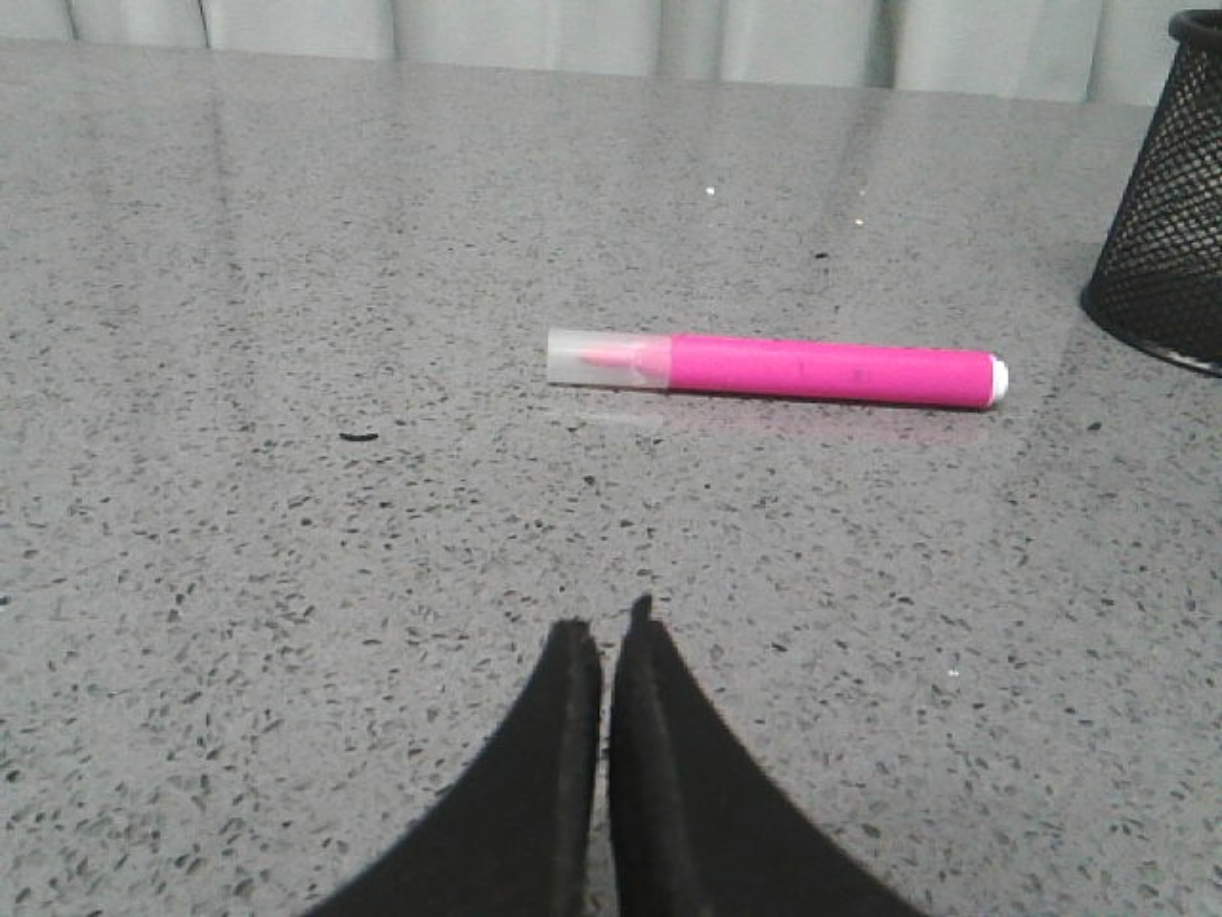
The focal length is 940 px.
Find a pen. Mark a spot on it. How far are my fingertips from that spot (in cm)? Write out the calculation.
Where the fingertips would meet: at (608, 688), depth ≈ 11.6 cm
Pen: at (583, 358), depth ≈ 26.8 cm
Forward = object depth − fingertip depth = 26.8 − 11.6 = 15.2 cm
Right of the fingertips ≈ -0.8 cm
Down from the fingertips ≈ -5.1 cm
Total distance = √(forward² + right² + down²) = √(15.2² + (-0.8)² + (-5.1)²) = 16.1 cm
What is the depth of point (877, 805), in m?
0.162
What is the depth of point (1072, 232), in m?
0.401
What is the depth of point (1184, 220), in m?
0.289
